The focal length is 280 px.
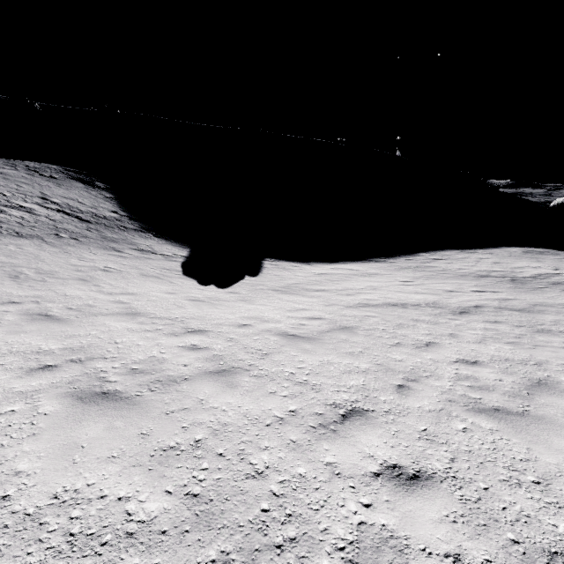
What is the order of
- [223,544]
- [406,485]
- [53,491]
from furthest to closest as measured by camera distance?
[406,485] → [53,491] → [223,544]

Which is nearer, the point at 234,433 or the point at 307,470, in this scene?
the point at 307,470

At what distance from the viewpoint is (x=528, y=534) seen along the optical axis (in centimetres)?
243

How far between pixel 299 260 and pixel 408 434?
17889 millimetres

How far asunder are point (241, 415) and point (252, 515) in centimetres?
135

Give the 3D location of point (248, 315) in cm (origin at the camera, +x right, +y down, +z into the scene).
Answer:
(-101, 104, 862)

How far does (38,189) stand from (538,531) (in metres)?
32.4

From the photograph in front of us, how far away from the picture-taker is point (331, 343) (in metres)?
6.74

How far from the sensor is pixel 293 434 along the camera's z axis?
3.50m

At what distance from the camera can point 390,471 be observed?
305cm

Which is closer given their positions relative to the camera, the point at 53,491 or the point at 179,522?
the point at 179,522

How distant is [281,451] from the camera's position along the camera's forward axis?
320 centimetres

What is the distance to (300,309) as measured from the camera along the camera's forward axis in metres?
9.80

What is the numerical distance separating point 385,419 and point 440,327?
18.8ft

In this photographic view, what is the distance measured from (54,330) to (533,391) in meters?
9.36

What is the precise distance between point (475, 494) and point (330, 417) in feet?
5.52

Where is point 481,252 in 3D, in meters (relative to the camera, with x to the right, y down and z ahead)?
(17.70, -2.62, 25.00)

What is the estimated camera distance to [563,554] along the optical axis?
2.28 m

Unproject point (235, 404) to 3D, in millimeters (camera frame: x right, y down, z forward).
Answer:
(-654, 1725, 3986)

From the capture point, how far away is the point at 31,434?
312 cm

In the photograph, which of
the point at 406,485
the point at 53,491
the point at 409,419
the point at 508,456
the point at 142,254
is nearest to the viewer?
the point at 53,491

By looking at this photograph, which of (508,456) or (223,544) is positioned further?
(508,456)

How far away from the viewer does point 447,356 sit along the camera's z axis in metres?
6.37
